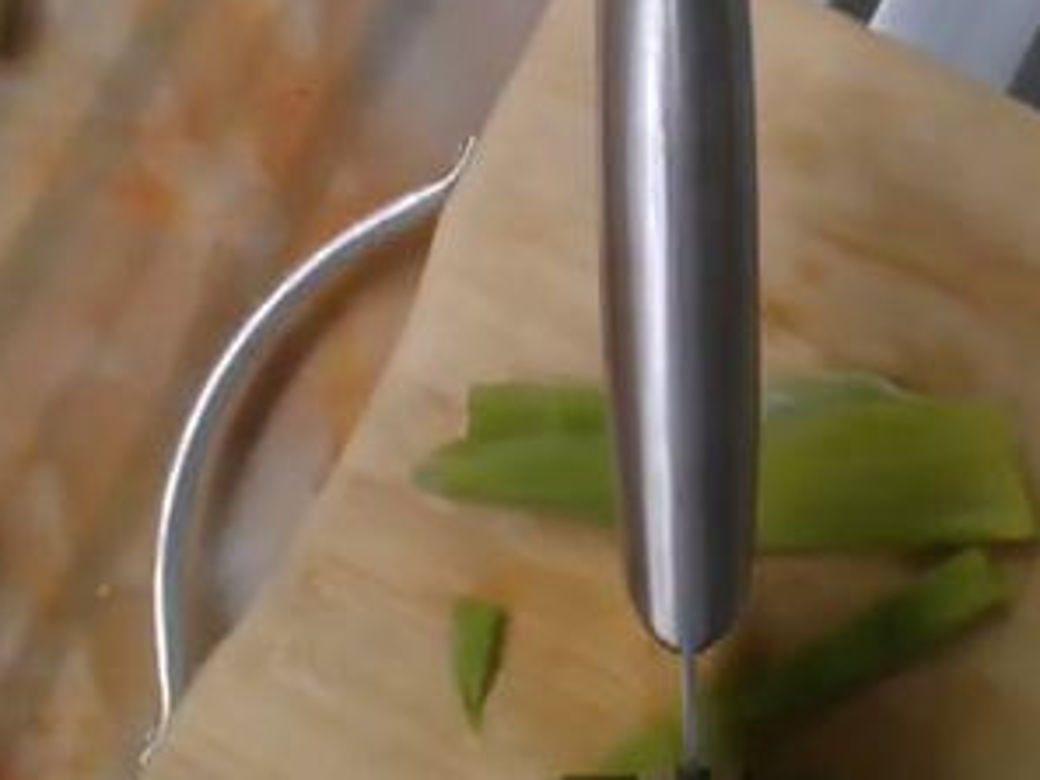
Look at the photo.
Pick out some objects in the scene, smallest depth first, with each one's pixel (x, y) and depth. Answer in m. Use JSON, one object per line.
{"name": "green celery piece", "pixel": [891, 470], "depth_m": 0.286}
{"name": "green celery piece", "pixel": [905, 627], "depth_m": 0.286}
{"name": "green celery piece", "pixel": [477, 627], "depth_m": 0.288}
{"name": "green celery piece", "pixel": [491, 410], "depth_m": 0.290}

